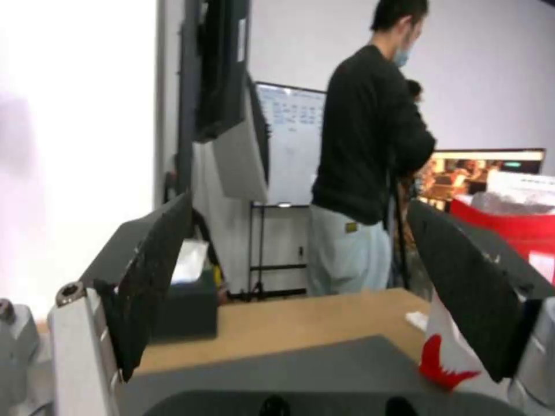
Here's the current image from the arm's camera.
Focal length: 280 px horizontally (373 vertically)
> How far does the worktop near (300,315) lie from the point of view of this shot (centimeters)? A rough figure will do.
~79 centimeters
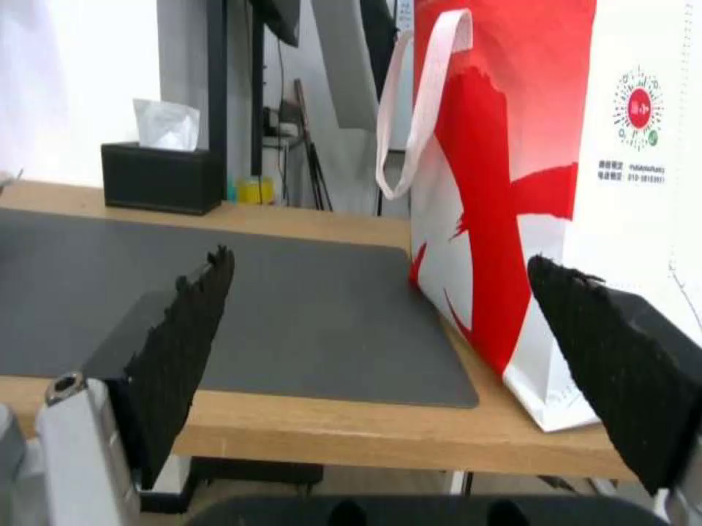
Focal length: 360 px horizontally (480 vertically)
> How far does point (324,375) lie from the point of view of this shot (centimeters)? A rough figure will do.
~32 centimeters
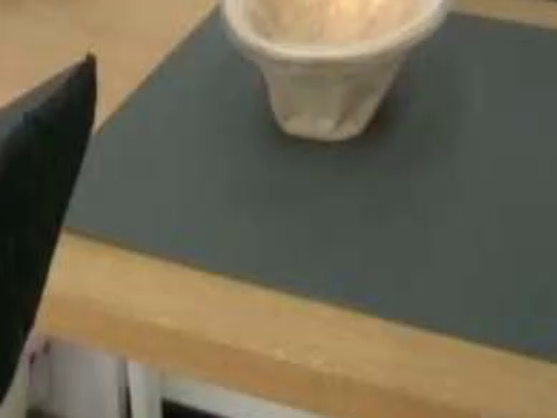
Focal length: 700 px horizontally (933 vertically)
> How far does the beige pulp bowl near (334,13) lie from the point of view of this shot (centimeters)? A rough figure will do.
~54 centimeters
